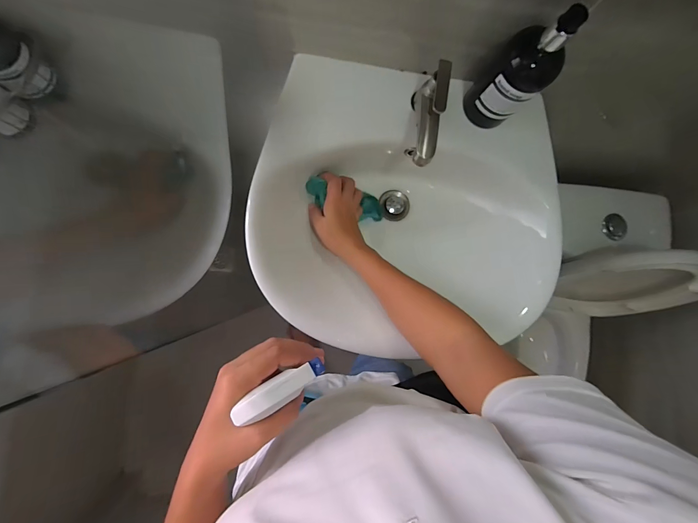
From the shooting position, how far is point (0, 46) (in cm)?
44.7

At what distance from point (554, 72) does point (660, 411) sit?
5.186 feet

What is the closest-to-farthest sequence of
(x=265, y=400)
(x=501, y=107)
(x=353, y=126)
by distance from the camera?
(x=265, y=400) < (x=501, y=107) < (x=353, y=126)

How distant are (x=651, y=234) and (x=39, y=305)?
55.75 inches

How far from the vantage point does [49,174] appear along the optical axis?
670 mm

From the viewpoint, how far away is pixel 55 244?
0.693 m

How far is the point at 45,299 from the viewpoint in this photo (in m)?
0.688

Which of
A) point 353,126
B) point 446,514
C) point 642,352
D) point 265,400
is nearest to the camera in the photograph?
point 446,514

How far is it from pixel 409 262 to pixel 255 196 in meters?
0.309

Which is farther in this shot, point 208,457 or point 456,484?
point 208,457

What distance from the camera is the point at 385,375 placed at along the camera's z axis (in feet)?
1.533

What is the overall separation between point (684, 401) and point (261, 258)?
1696 millimetres

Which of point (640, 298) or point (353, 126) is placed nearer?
point (353, 126)

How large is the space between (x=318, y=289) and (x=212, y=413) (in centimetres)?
26.5

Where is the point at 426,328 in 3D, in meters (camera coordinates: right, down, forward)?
(0.095, 0.083, 0.394)

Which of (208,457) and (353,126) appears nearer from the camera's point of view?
(208,457)

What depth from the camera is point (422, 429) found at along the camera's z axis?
23.9 cm

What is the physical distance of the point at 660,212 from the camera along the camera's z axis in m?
0.790

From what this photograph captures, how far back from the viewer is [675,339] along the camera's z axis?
1215 millimetres

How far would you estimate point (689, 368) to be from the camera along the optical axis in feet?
3.949

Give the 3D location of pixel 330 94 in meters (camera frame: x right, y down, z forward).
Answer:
(-0.030, -0.262, 0.503)

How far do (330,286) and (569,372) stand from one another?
964 millimetres

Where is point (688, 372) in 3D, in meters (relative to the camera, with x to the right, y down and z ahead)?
(1.277, 0.419, 1.210)
